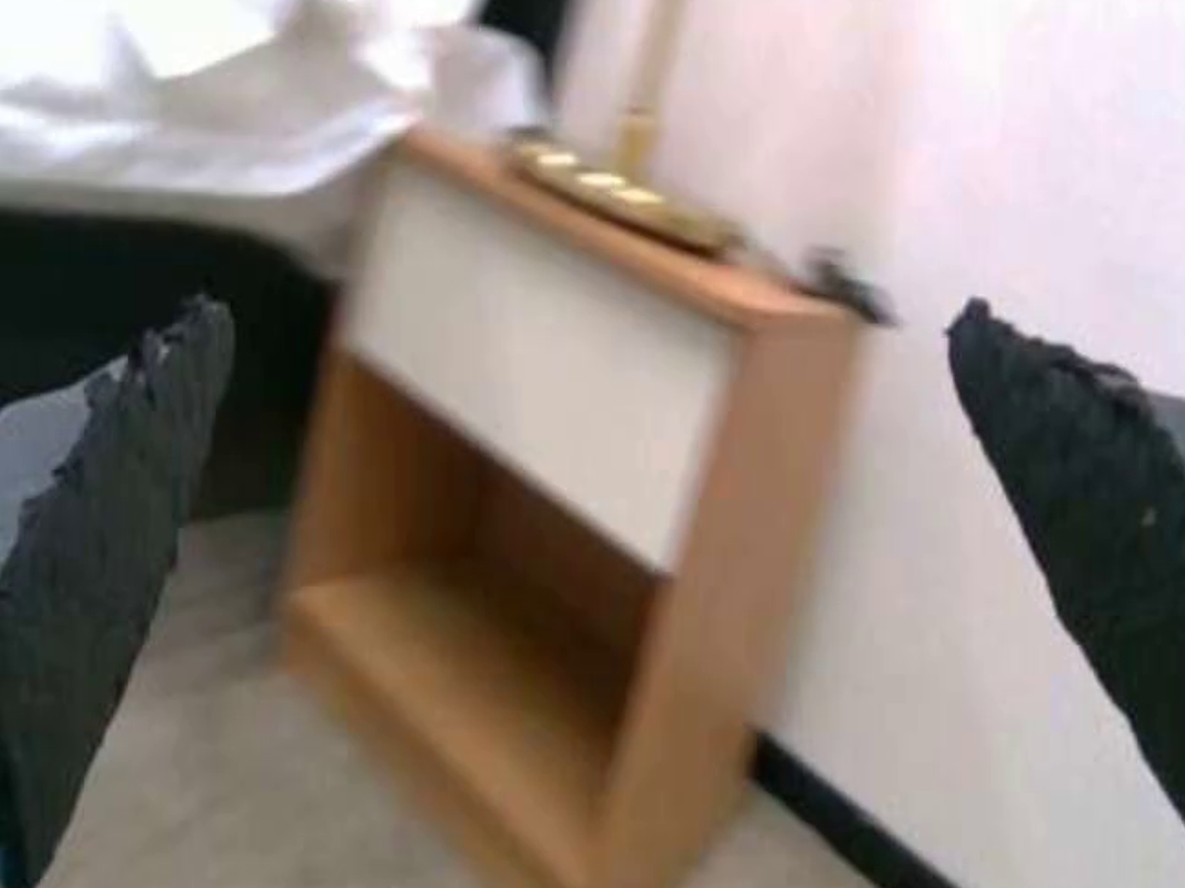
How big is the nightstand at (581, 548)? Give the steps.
Real span: about 48.9 cm
Edges: (307, 471), (792, 608)
Span in the image = sqrt((792 - 307)^2 + (608 - 471)^2) = 504 px
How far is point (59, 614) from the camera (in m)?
0.08
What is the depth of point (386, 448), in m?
0.95
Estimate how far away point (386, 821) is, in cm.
80.4
